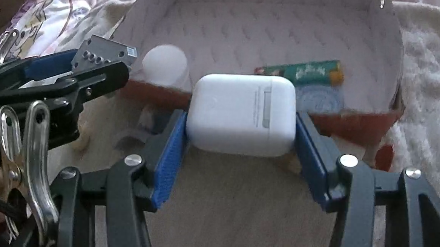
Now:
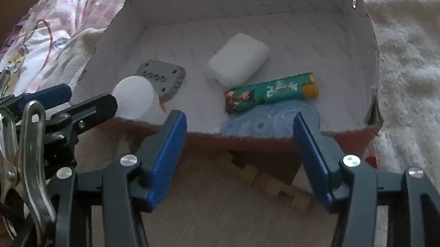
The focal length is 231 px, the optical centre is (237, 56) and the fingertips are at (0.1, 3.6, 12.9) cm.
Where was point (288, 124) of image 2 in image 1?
[315, 105]
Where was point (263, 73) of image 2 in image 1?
[292, 56]
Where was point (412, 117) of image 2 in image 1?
[424, 115]
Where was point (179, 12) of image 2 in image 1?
out of view
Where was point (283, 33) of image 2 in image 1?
[312, 22]
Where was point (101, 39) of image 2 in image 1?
[130, 9]
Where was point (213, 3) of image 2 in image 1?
out of view
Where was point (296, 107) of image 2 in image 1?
[322, 91]
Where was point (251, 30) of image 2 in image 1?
[283, 16]
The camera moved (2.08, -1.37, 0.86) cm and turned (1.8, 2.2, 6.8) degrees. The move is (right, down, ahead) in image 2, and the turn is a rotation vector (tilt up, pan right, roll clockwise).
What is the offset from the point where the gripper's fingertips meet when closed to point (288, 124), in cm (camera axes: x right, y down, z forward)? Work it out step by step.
Same point in image 1: (315, 105)
Lens distortion: too large to triangulate
Depth ~ 16.2 cm
Right of the camera ~ 3.7 cm
Down from the camera ~ 5.1 cm
Offset = (right, down, depth) - fingertips = (3.7, 5.1, 16.2) - (0.1, 3.6, 12.9) = (3.6, 1.5, 3.3) cm
Between the fingers? no
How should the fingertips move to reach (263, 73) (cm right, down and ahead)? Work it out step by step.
Same point in image 1: (292, 56)
Lens distortion: small
With the camera's turn undone = (292, 56) rotated by (-1.8, -2.2, -6.8) degrees = (283, 57)
Shift in x = 283 - 263 = 20 px
Pixels from centre = 283 - 237 = 46 px
Depth = (focal length * move right - pixels from centre * move ahead) / shift = (231 * 2.08 - 46 * 0.86) / 20 = (480.48 - 39.56) / 20 = 440.92 / 20 = 22.0 cm
Right of the camera = (x - centre x) * depth / focal length = (263 - 237) * 22.0 / 231 = 2.5 cm
Down from the camera = (y - centre y) * depth / focal length = (73 - 56) * 22.0 / 231 = 1.6 cm
Offset = (right, down, depth) - fingertips = (2.5, 1.6, 22.0) - (0.1, 3.6, 12.9) = (2.4, -2.0, 9.1) cm
Between the fingers? no
